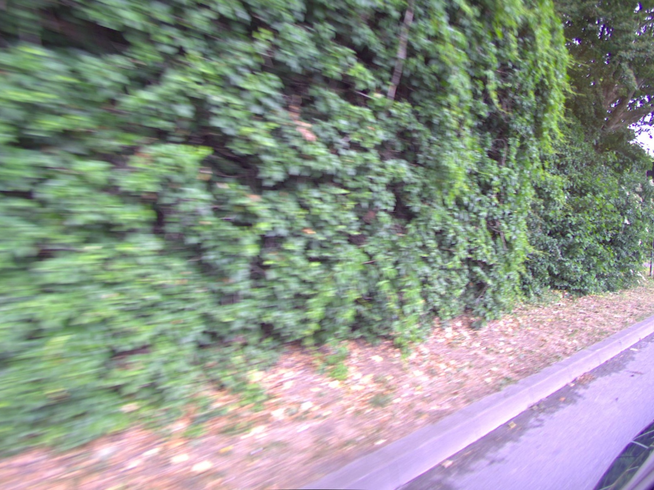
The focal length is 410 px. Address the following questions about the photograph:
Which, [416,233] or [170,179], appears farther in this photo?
[416,233]

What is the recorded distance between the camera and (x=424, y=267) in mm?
4342

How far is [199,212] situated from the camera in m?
2.91

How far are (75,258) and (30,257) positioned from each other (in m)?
0.35

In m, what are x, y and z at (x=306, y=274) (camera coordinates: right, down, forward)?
(-0.16, 0.23, 3.23)

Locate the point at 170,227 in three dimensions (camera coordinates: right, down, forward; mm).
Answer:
(-990, -106, 2547)

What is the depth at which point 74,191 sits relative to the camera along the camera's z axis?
209 cm

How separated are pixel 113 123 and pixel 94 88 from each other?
443mm

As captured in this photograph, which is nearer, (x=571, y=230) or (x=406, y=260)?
(x=406, y=260)

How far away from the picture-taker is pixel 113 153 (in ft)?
8.04

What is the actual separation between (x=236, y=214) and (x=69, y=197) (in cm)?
108

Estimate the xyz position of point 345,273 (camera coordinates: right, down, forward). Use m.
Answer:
(0.15, 0.23, 3.41)

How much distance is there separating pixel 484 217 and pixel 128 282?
4.31 m

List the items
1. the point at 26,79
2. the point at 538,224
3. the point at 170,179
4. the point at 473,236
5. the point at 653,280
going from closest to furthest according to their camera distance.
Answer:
1. the point at 26,79
2. the point at 170,179
3. the point at 473,236
4. the point at 538,224
5. the point at 653,280

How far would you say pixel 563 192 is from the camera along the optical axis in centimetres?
879

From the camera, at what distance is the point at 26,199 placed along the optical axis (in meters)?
2.01

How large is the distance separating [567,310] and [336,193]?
601 centimetres

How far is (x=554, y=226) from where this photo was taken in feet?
28.5

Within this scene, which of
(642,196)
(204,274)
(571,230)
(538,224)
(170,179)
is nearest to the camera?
(170,179)

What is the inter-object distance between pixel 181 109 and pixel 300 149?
87 cm

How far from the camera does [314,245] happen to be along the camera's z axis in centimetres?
343

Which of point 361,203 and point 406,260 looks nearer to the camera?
point 361,203

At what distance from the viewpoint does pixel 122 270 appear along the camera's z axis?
2.31 meters
